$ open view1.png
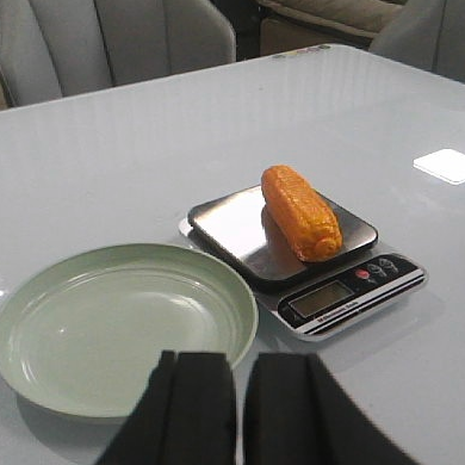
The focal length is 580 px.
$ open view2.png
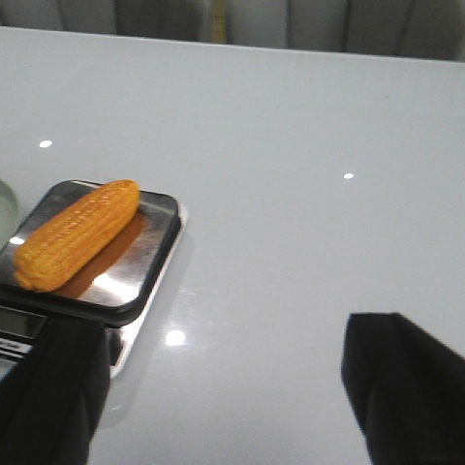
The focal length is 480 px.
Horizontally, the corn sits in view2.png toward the left.
